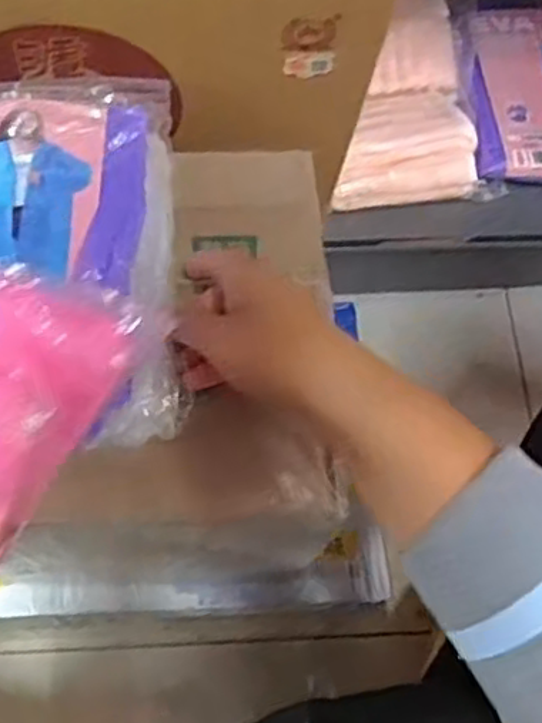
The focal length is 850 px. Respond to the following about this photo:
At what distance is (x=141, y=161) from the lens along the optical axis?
0.50 m

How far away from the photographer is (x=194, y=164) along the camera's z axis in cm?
55.1

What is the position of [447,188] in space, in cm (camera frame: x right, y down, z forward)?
(16.2, -16.2, 83.8)

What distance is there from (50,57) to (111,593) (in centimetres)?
40.3

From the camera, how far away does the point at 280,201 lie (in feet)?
1.80

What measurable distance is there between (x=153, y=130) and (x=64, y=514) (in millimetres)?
237

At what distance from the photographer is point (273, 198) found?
549 mm

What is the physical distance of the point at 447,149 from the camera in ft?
2.78

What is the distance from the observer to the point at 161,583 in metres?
0.66

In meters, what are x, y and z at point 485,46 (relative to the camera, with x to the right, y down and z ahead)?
(0.211, -0.317, 0.905)

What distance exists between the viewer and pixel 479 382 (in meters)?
0.98

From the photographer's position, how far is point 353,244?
0.90m

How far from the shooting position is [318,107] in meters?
0.66

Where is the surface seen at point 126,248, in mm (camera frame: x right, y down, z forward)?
(-83, -63, 479)

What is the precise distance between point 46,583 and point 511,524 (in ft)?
1.34
